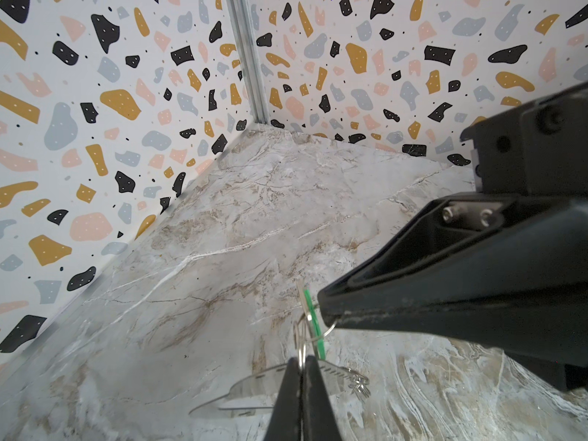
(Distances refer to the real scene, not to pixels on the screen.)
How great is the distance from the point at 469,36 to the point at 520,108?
0.504m

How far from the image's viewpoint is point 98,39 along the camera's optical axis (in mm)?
391

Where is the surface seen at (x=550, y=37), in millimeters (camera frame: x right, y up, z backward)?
(410, 273, -399)

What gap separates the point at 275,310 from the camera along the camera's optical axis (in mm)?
371

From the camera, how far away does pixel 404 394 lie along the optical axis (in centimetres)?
28.9

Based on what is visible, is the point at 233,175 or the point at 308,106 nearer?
the point at 233,175

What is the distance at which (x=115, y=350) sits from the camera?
0.359 metres

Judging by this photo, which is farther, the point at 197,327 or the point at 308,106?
the point at 308,106

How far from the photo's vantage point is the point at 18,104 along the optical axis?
0.333 meters

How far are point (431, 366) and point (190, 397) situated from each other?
31.3cm

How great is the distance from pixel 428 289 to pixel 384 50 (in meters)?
0.578

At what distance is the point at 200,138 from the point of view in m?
0.602

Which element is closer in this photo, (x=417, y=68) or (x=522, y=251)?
(x=522, y=251)

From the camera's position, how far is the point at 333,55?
0.569m

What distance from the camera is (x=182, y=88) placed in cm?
53.0

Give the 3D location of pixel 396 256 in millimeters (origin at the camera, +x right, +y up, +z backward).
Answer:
(45, -15, -105)

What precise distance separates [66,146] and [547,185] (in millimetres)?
534
